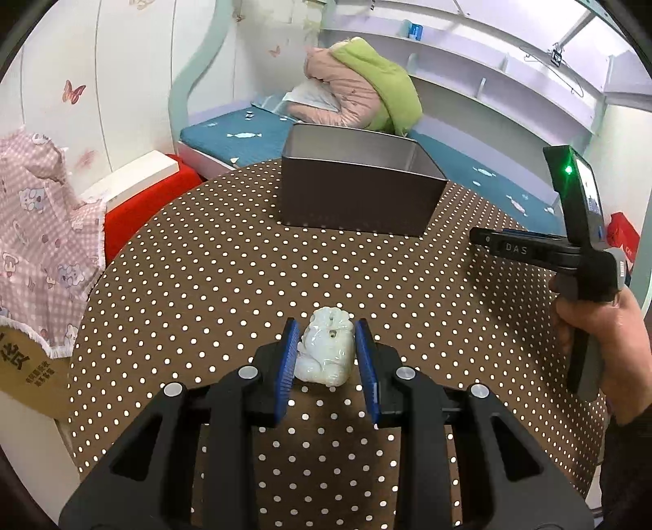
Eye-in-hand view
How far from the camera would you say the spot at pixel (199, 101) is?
102.8 cm.
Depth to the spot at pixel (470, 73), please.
95.6 cm.
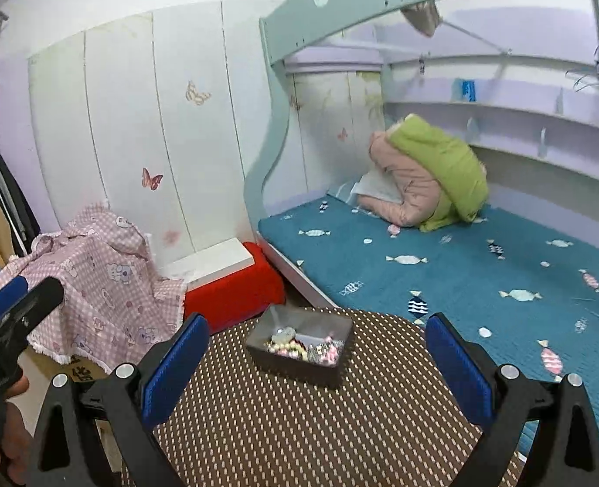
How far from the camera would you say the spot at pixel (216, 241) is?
156.7 cm.
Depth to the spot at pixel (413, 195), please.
119.2 cm.
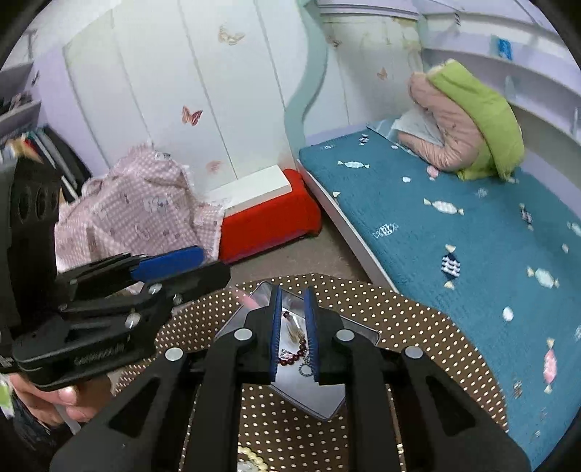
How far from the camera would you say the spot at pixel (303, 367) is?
22.7 cm.
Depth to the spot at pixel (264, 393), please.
21.3 cm.
